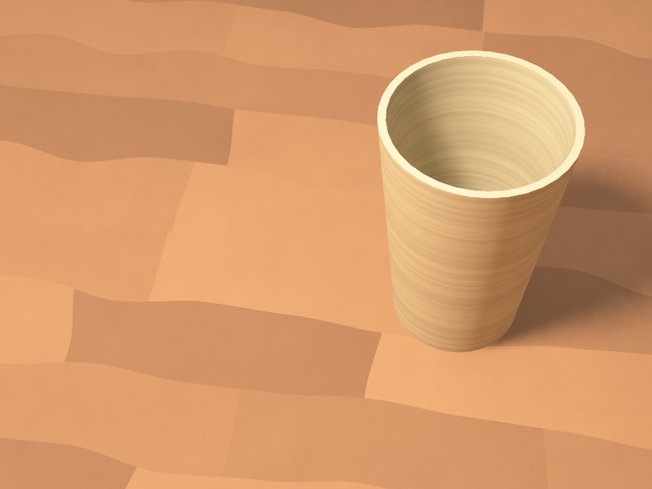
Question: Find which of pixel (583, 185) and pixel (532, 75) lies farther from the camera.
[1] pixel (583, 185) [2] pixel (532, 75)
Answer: 1

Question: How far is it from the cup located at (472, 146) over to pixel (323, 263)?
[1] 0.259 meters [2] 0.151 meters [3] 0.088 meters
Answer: 3

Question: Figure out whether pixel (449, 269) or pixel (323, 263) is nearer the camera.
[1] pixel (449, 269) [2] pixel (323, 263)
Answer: 1

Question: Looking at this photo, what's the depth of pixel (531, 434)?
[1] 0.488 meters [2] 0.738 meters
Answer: 1

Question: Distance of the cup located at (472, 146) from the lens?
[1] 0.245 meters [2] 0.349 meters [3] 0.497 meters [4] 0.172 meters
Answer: 3

